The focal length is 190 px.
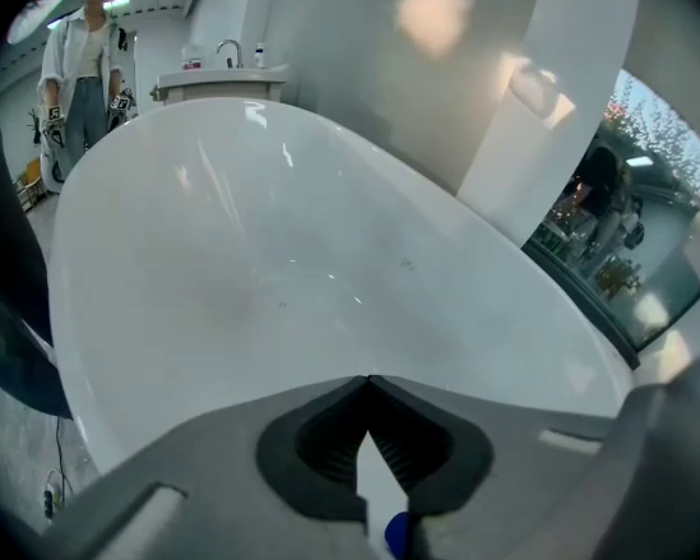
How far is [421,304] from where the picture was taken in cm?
53.1

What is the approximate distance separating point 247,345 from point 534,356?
2.561 ft

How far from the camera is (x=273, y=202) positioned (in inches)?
24.10

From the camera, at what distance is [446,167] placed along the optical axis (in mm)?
501

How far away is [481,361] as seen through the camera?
1.436 feet

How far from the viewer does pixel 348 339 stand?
0.577 meters

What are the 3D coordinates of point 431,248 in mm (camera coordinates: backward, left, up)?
(-474, -213, 85)

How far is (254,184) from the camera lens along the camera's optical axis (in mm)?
572

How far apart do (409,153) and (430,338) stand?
611mm

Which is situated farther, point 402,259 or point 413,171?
point 402,259

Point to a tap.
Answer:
(239,59)

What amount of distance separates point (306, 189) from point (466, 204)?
482 mm

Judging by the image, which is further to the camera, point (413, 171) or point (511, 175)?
point (413, 171)

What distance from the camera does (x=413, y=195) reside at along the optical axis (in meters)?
0.459

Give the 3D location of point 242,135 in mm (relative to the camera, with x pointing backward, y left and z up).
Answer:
(-502, 352, 462)

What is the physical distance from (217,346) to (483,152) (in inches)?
31.91

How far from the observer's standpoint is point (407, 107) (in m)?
0.498

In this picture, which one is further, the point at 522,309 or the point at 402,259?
the point at 402,259
